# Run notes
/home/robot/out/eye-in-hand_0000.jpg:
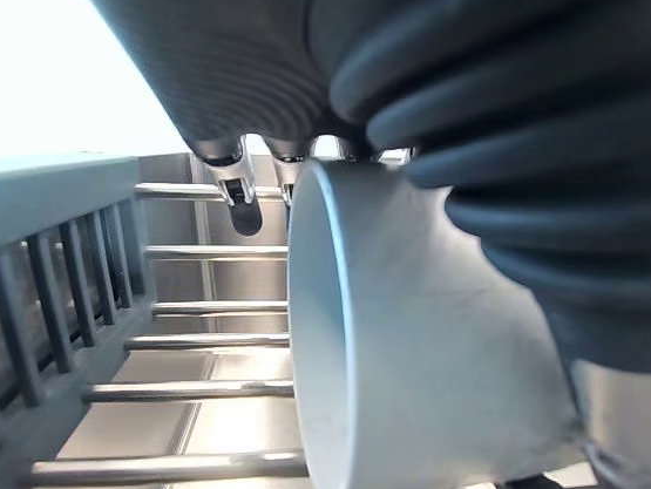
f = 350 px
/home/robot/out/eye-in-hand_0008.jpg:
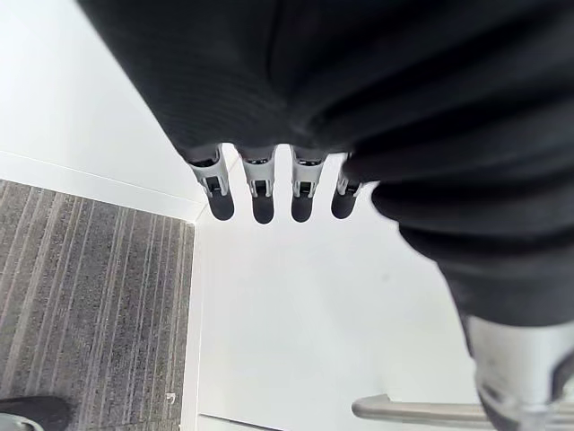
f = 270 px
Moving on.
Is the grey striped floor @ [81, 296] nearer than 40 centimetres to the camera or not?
no
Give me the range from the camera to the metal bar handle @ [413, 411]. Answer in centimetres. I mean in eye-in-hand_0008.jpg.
17.5
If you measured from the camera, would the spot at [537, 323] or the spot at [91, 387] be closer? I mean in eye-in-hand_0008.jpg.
spot at [537, 323]
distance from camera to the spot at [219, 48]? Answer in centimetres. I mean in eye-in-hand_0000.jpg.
6.5
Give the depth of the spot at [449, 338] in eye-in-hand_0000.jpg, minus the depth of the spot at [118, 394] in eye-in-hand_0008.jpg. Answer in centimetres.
-40.0
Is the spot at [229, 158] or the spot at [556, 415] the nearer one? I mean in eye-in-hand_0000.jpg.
spot at [556, 415]
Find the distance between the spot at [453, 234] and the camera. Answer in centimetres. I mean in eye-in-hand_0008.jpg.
6.3
